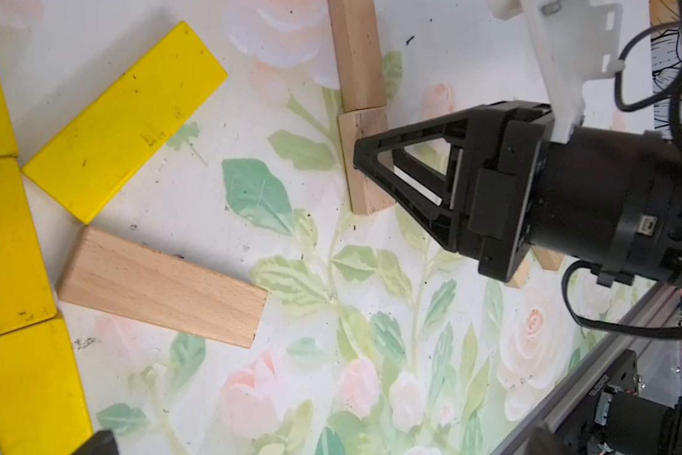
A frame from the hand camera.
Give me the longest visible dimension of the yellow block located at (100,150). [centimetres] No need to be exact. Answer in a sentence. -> The estimated length of the yellow block located at (100,150) is 9 cm.
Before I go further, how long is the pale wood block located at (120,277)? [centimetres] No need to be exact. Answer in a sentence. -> Lengthwise, the pale wood block located at (120,277) comes in at around 9 cm.
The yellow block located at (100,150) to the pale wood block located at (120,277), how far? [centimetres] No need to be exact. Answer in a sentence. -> From the yellow block located at (100,150) to the pale wood block located at (120,277) it is 5 cm.
